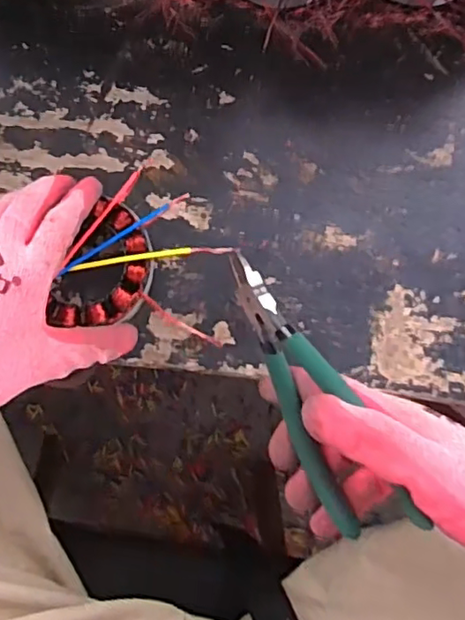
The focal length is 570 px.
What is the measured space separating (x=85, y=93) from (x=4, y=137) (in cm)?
6.9

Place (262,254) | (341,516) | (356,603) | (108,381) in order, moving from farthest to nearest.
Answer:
(108,381) > (356,603) > (262,254) > (341,516)

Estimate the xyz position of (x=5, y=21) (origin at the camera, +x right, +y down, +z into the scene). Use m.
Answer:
(-0.182, -0.230, 0.394)

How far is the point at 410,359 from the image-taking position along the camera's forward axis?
0.405m

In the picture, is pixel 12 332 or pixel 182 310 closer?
pixel 12 332

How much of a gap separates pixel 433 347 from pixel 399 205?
9.4 cm

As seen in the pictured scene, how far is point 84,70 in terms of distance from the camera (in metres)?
0.396

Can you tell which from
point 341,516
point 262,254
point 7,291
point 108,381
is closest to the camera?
point 7,291

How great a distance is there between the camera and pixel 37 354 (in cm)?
31.3

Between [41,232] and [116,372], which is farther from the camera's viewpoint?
[116,372]

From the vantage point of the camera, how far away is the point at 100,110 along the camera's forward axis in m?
0.395

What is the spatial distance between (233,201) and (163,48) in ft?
0.446

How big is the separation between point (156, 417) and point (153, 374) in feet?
0.199

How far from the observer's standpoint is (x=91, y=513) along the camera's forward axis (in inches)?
35.86

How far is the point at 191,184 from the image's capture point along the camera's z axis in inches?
15.63

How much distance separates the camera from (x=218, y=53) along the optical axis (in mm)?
412

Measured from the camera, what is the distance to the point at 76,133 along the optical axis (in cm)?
39.0

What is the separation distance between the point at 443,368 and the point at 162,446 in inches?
23.46

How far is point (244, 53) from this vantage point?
1.360 ft

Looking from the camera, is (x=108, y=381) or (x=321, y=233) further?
(x=108, y=381)

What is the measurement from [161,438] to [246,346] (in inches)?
22.73

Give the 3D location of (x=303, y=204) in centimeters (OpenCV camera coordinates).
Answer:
(4.9, -7.8, 40.9)

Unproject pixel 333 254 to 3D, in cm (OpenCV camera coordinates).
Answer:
(6.7, -4.3, 40.6)
